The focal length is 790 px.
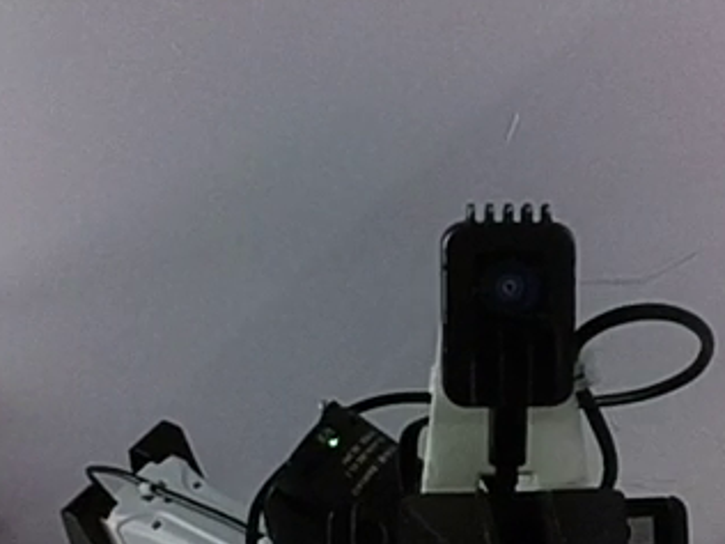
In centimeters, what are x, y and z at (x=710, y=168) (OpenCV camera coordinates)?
(33.5, -10.6, 71.4)

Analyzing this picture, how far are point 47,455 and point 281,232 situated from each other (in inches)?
12.64

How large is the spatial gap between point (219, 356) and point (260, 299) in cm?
6.6

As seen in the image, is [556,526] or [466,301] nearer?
[556,526]

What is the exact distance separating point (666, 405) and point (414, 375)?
0.806ft

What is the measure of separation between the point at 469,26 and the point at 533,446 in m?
0.584

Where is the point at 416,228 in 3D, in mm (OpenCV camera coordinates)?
(49, -40, 721)

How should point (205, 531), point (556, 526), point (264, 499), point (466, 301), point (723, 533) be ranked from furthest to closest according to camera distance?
point (723, 533) → point (205, 531) → point (264, 499) → point (466, 301) → point (556, 526)

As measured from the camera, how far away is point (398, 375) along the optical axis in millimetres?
719

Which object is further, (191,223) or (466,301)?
(191,223)

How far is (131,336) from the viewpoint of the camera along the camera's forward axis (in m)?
0.729

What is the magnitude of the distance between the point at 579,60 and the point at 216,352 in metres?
0.437

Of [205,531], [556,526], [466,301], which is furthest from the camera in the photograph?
[205,531]

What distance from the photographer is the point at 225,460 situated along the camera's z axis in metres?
0.724

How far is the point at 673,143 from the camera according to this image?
71.6 centimetres

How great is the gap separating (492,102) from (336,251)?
0.200m

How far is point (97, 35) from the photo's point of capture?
0.732 m

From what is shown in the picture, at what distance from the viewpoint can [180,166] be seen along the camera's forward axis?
728 mm

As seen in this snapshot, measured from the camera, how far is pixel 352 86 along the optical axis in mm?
724

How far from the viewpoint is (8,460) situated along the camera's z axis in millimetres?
734

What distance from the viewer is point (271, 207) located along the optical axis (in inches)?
28.53

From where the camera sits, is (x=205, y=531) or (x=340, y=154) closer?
(x=205, y=531)

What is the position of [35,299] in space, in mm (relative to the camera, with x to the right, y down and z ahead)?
(-321, 21, 733)
